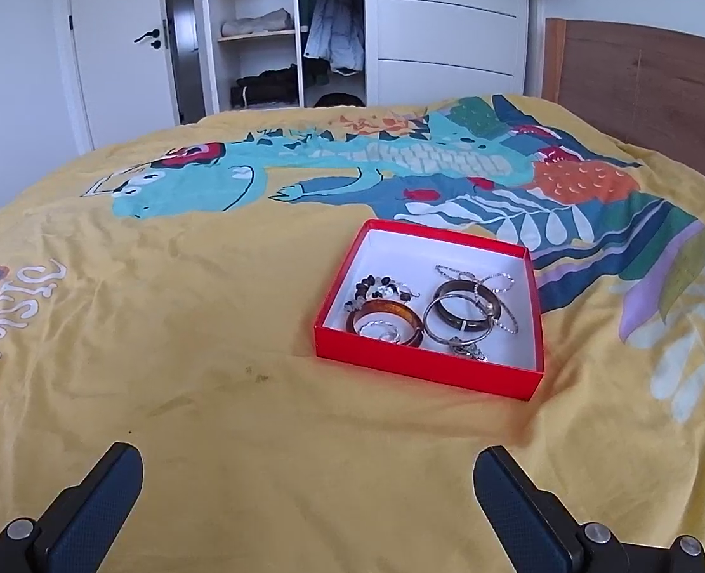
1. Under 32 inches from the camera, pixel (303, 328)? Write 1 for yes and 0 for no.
1
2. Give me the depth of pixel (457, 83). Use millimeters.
1542 millimeters
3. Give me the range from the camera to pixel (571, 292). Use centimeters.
42.2 centimeters
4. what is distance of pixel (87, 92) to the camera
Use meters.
1.807 meters
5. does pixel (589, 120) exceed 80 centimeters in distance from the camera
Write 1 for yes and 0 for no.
1
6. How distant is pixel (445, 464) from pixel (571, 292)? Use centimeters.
29.3 centimeters
